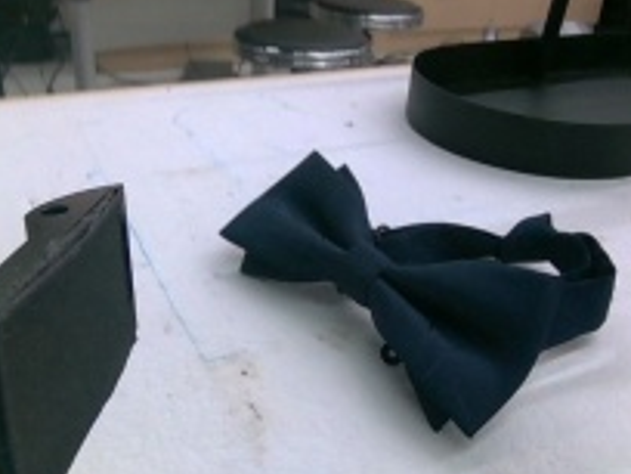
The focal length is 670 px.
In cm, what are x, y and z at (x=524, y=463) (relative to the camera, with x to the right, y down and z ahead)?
(5.4, 5.8, 17.6)

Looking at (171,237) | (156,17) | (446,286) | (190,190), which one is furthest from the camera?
(156,17)

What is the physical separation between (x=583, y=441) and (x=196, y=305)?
125 millimetres

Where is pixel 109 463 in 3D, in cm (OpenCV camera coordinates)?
(-5.1, 5.5, 16.9)

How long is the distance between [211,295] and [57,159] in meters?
0.138

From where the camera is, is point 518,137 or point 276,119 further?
point 276,119

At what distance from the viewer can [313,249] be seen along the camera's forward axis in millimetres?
224

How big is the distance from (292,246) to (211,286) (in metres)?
0.033

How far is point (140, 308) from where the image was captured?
22.5cm

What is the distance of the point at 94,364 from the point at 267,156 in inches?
10.26

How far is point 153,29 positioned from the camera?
185.5 centimetres

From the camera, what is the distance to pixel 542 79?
48.7cm

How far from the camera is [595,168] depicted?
33.5 cm

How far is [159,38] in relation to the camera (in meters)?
1.882

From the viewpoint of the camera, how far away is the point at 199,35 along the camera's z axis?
195.1 centimetres

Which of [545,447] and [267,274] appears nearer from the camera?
[545,447]

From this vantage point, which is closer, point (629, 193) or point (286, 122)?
point (629, 193)

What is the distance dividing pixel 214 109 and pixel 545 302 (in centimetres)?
26.4

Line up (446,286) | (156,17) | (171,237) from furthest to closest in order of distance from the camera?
(156,17), (171,237), (446,286)

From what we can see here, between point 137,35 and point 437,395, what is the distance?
1845 mm

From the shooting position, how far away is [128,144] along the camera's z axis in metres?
0.345

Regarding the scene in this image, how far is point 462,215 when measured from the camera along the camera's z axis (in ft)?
0.974

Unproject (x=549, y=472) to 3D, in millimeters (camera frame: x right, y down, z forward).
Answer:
(59, 60, 174)
